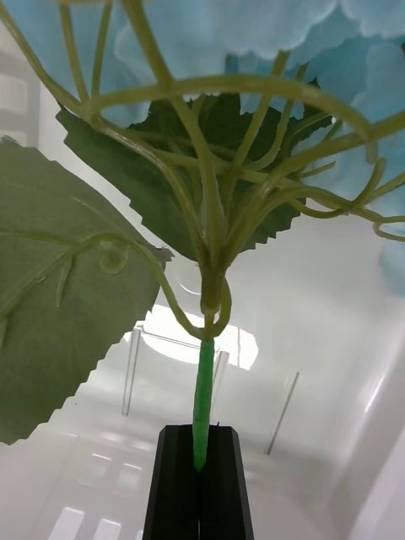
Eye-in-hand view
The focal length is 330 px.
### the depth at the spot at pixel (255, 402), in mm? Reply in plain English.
Judging by eye, the spot at pixel (255, 402) is 226 millimetres from the camera.

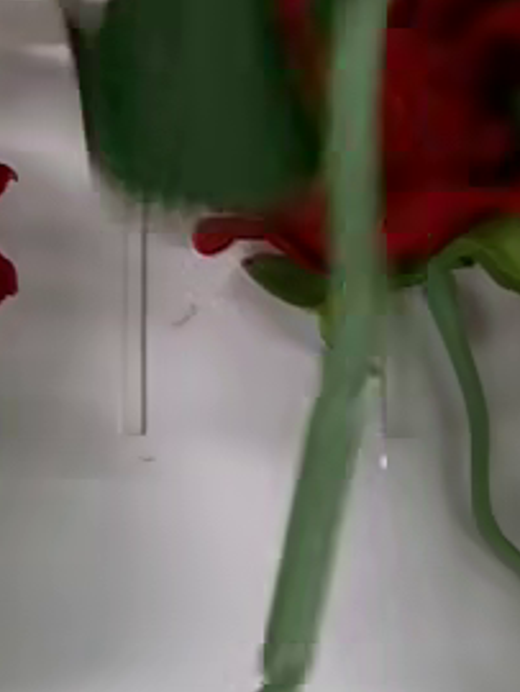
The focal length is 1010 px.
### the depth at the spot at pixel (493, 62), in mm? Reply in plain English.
Judging by eye, the spot at pixel (493, 62) is 201 millimetres from the camera.

